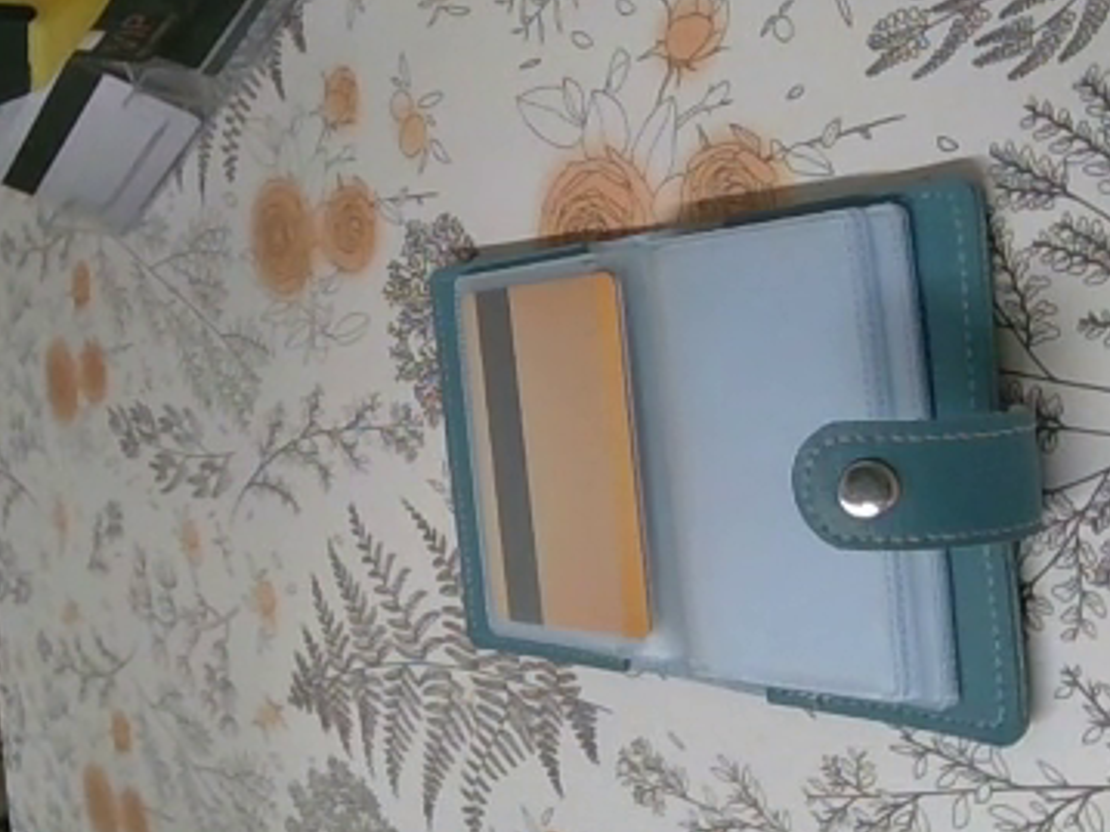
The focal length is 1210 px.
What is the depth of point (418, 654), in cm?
36.5
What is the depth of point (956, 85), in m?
0.220
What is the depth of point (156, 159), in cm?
44.8
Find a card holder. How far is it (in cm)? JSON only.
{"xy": [684, 360], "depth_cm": 26.2}
